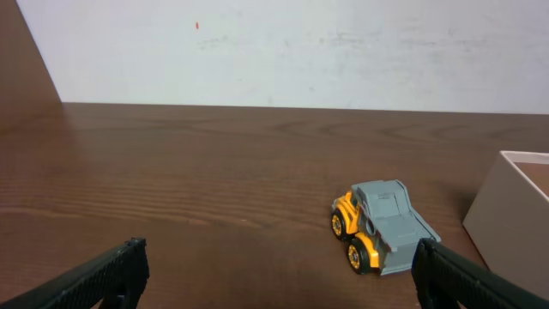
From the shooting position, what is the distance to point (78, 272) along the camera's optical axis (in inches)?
2.70

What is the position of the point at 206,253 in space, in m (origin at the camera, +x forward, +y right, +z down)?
(0.296, -0.075, 0.105)

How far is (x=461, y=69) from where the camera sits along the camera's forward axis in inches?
21.19

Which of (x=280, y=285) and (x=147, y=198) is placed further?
(x=147, y=198)

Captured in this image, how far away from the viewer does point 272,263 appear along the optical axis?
28.5cm

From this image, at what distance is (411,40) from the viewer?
52.1cm

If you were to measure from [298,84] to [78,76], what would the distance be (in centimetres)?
50.0

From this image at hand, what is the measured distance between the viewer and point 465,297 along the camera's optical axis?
73mm

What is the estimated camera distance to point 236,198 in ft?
1.213

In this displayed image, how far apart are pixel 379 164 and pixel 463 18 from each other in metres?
0.318

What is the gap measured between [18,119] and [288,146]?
563 millimetres

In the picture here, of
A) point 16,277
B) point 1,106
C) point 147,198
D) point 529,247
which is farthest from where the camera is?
point 1,106

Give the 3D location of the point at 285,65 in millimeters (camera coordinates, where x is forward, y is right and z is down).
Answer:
(572, 17, -183)

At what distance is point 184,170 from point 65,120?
35.0cm

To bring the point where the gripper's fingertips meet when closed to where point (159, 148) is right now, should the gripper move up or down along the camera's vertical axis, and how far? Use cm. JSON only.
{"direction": "up", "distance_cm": 4.4}

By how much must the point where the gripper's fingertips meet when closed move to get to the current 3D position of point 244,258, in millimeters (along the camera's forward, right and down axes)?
(195, -32, 75)

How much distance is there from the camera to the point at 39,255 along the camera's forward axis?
29.4 cm

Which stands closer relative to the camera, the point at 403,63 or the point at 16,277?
the point at 16,277

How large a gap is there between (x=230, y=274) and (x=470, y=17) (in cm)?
57.5

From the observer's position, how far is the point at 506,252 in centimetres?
25.4

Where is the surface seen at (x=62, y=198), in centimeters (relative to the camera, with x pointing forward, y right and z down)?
(37.1, -28.9, 5.9)

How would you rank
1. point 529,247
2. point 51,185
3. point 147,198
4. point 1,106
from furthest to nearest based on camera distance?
point 1,106
point 51,185
point 147,198
point 529,247

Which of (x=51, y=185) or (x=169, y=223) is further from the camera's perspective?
(x=51, y=185)

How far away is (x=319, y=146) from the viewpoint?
47.8cm

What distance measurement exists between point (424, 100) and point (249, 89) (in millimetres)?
371

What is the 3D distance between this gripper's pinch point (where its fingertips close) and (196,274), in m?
0.214

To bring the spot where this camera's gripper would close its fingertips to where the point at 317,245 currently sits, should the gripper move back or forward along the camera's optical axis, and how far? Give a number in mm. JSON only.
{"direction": "forward", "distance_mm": 208}
